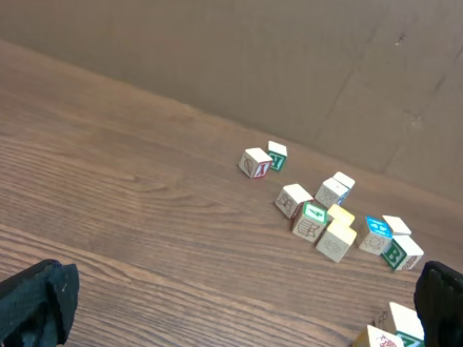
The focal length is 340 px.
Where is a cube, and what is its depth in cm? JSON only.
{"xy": [402, 254], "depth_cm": 40.2}
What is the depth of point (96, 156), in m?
0.403
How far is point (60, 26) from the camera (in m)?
0.612
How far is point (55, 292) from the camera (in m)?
0.087
